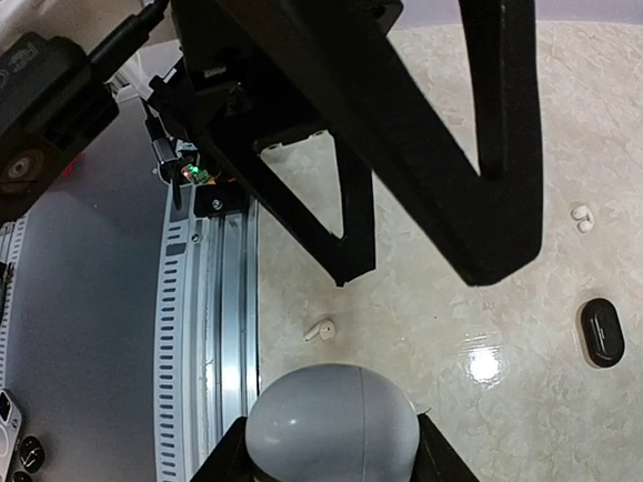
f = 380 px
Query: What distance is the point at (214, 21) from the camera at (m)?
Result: 0.080
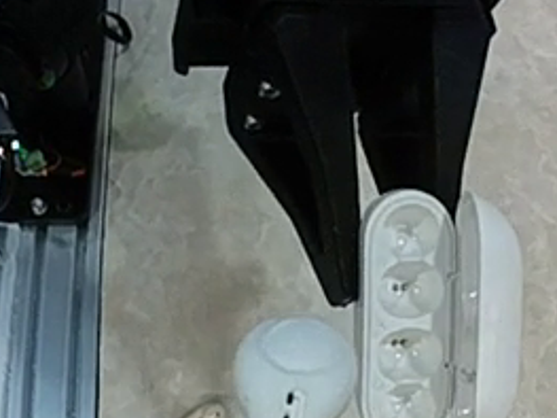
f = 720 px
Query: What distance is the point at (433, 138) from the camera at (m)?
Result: 0.196
